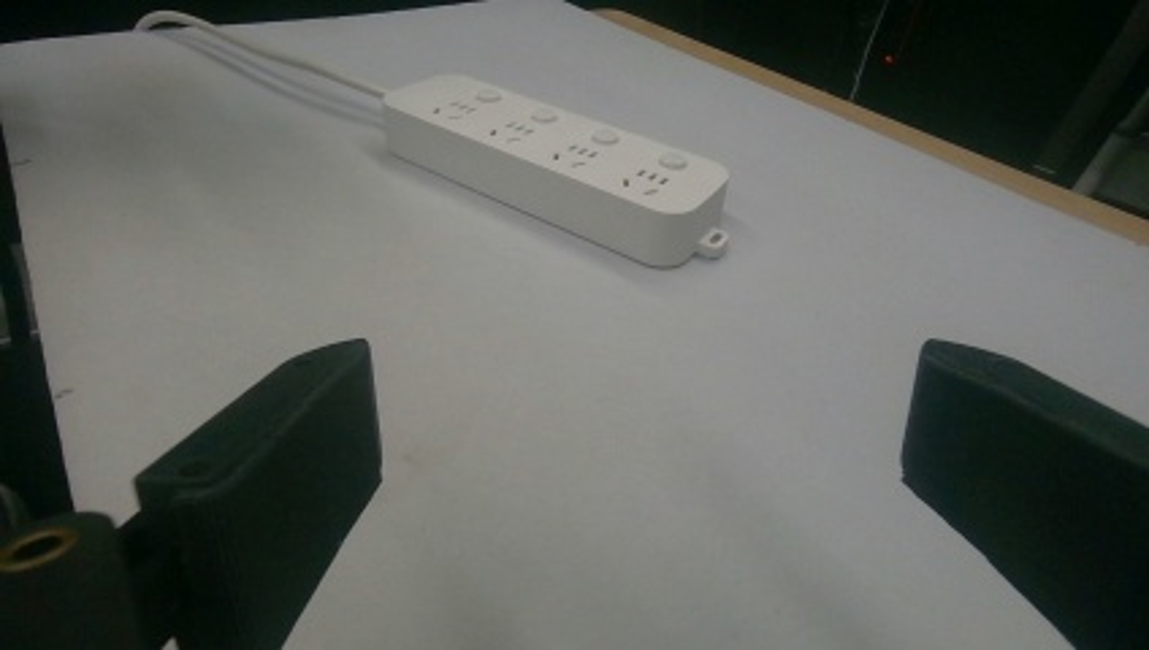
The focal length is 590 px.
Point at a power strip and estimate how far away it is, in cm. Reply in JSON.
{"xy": [624, 190], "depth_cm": 28.0}
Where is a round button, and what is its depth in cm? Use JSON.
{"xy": [673, 161], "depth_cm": 30.5}
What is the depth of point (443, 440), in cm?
20.0
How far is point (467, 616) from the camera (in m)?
0.16
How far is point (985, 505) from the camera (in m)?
0.08
